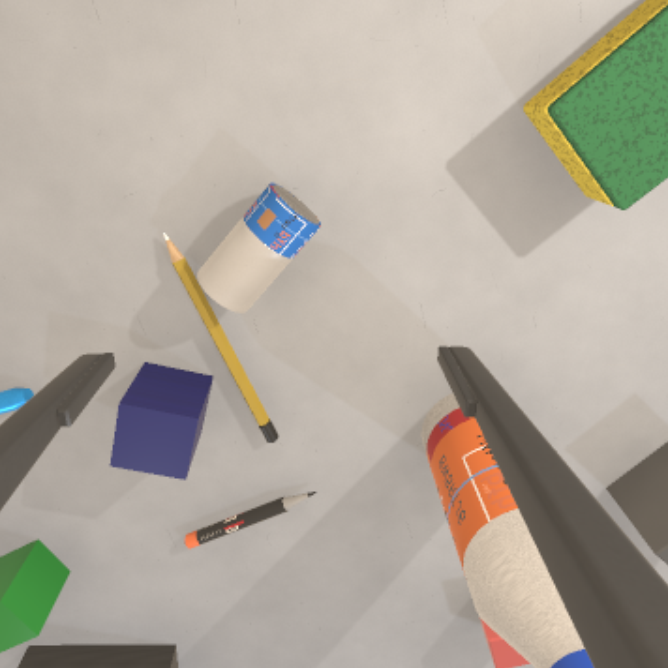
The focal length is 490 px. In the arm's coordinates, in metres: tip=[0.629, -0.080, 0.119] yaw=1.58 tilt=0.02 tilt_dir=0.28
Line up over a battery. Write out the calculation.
Battery: pixel (258, 248)
Spot straight below the gripper: (294, 228)
Offset right in the image ≈ -0.018 m
Offset up in the image ≈ -0.010 m
Image right, in the arm's axes = (cos(yaw), sin(yaw)) = (cos(1.58), sin(1.58)) = (-0.009, 1.000)
Image up, in the arm's axes = (-sin(yaw), cos(yaw)) = (-1.000, -0.009)
Move = offset right × image right + offset up × image up = -0.018 × (-0.009, 1.000) + (-0.010) × (-1.000, -0.009) = (0.010, -0.018) m
Goal = tip + move = (0.629, -0.080) + (0.010, -0.018) = (0.639, -0.098) m
Length of the move = √(0.010² + (-0.018)²) = 0.021 m
Already lined up (within 0.02 m)? 0.021 ≥ 0.02, so no
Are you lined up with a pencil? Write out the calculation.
Pencil: pixel (220, 340)
Spot straight below the gripper: (294, 228)
Offset right in the image ≈ -0.045 m
Offset up in the image ≈ -0.072 m
Image right, in the arm's axes = (cos(yaw), sin(yaw)) = (cos(1.58), sin(1.58)) = (-0.009, 1.000)
Image up, in the arm's axes = (-sin(yaw), cos(yaw)) = (-1.000, -0.009)
Move = offset right × image right + offset up × image up = -0.045 × (-0.009, 1.000) + (-0.072) × (-1.000, -0.009) = (0.072, -0.044) m
Goal = tip + move = (0.629, -0.080) + (0.072, -0.044) = (0.701, -0.124) m
Length of the move = √(0.072² + (-0.044)²) = 0.084 m
Lined up (within 0.02 m)? 0.084 ≥ 0.02, so no
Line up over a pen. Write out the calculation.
Pen: pixel (244, 520)
Spot straight below the gripper: (294, 228)
Offset right in the image ≈ -0.039 m
Offset up in the image ≈ -0.204 m
Image right, in the arm's axes = (cos(yaw), sin(yaw)) = (cos(1.58), sin(1.58)) = (-0.009, 1.000)
Image up, in the arm's axes = (-sin(yaw), cos(yaw)) = (-1.000, -0.009)
Move = offset right × image right + offset up × image up = -0.039 × (-0.009, 1.000) + (-0.204) × (-1.000, -0.009) = (0.204, -0.037) m
Goal = tip + move = (0.629, -0.080) + (0.204, -0.037) = (0.833, -0.117) m
Length of the move = √(0.204² + (-0.037)²) = 0.207 m
Already lined up (within 0.02 m)? 0.207 ≥ 0.02, so no
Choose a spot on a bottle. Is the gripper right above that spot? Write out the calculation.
Bottle: pixel (507, 561)
Spot straight below the gripper: (294, 228)
Offset right in the image ≈ 0.087 m
Offset up in the image ≈ -0.122 m
Image right, in the arm's axes = (cos(yaw), sin(yaw)) = (cos(1.58), sin(1.58)) = (-0.009, 1.000)
Image up, in the arm's axes = (-sin(yaw), cos(yaw)) = (-1.000, -0.009)
Move = offset right × image right + offset up × image up = 0.087 × (-0.009, 1.000) + (-0.122) × (-1.000, -0.009) = (0.121, 0.088) m
Goal = tip + move = (0.629, -0.080) + (0.121, 0.088) = (0.750, 0.008) m
Length of the move = √(0.121² + 0.088²) = 0.150 m
Lined up (within 0.02 m)? 0.150 ≥ 0.02, so no
